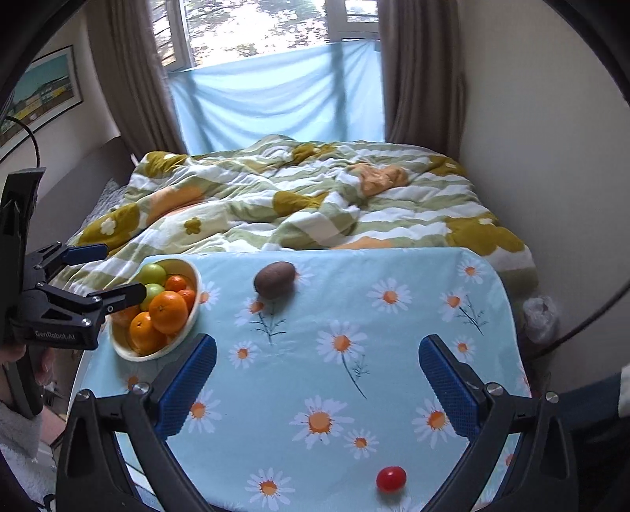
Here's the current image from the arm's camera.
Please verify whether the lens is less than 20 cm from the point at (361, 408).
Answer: Nope
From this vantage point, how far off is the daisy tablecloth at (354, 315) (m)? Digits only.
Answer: 0.322
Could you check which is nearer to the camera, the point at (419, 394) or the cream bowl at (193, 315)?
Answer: point at (419, 394)
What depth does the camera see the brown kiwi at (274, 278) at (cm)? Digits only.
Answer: 33.5
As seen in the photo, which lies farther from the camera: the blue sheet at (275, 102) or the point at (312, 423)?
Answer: blue sheet at (275, 102)
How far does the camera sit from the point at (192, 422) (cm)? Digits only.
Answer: 23.3
